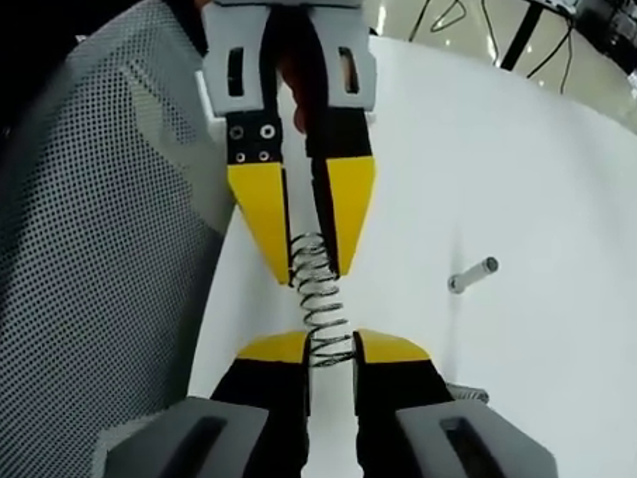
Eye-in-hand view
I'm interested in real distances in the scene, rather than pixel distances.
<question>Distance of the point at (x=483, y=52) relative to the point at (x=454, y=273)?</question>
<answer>201.2 cm</answer>
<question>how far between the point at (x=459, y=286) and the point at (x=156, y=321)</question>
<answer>24.5 cm</answer>
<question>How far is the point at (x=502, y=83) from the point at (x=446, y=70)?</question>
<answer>10.0 cm</answer>
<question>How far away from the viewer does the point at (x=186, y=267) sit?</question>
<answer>23.8 cm</answer>
